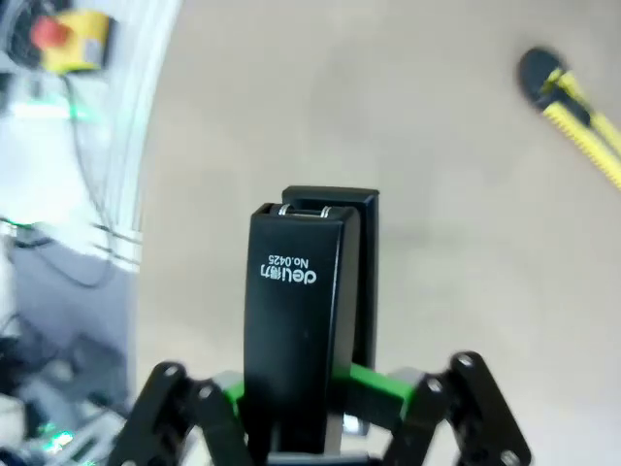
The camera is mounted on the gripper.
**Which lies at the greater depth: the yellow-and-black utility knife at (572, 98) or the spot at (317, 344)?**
The yellow-and-black utility knife at (572, 98).

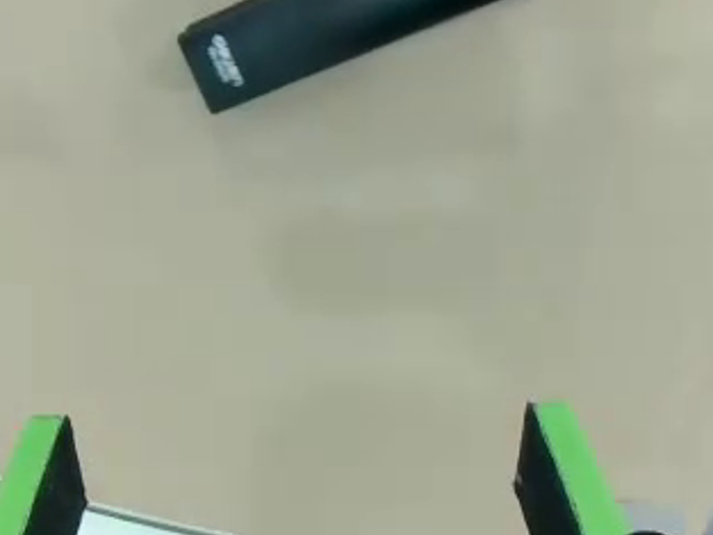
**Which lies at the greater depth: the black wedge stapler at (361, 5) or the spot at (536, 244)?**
The spot at (536, 244).

